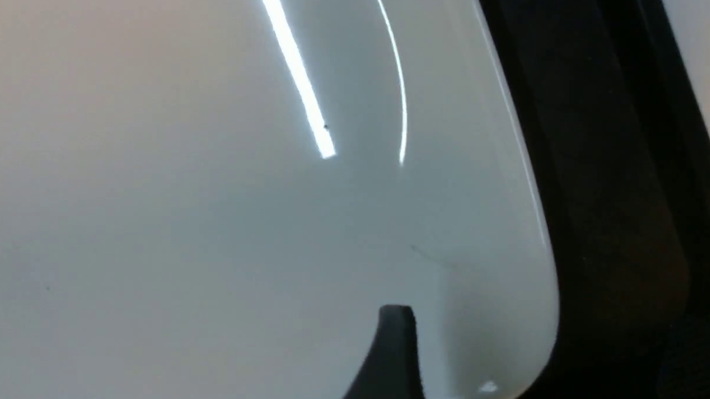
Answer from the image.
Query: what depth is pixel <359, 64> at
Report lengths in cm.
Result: 15.4
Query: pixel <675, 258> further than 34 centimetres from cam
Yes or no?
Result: No
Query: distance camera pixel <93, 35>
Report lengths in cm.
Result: 17.0
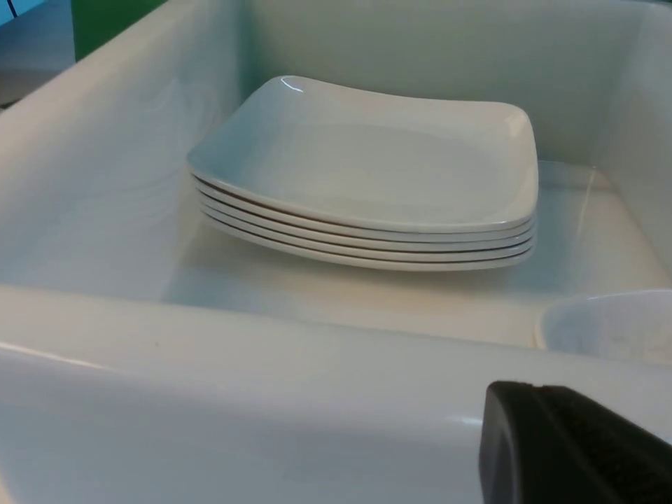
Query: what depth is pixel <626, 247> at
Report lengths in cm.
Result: 48.5
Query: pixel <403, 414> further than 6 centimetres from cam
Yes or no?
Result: Yes
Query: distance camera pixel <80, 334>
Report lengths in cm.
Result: 15.8
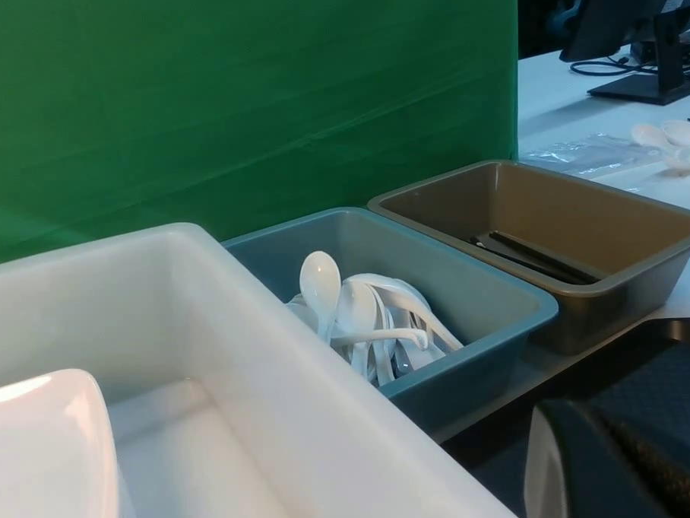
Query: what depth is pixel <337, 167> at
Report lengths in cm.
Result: 77.6
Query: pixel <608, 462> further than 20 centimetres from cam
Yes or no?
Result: No
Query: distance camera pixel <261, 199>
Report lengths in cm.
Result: 72.8
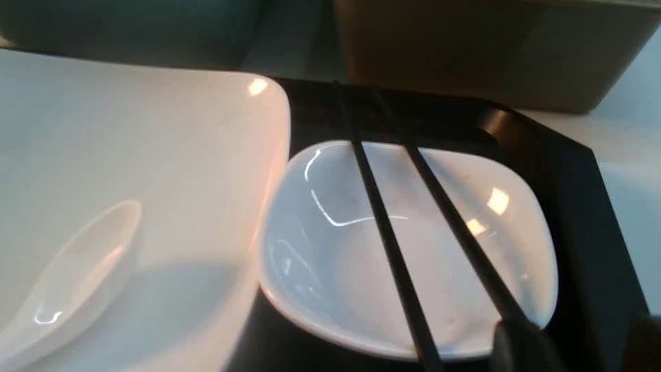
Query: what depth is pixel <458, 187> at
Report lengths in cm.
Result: 30.8
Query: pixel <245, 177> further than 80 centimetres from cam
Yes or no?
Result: No
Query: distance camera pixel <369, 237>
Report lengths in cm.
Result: 30.7
